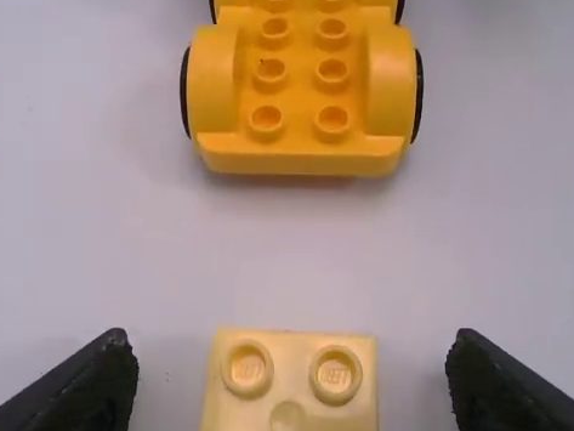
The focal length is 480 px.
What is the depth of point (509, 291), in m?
0.115
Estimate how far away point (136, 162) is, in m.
0.137
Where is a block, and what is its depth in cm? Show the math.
Position in the image: (290, 404)
Opposite edges: (204, 400), (376, 400)
Apparent size = 376 − 204 = 172 px
Actual size ≈ 3.1 cm
Distance = focal length × actual size ÷ apparent size = 480 × 3.1 ÷ 172 = 8.7 cm
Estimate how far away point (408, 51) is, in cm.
11.4
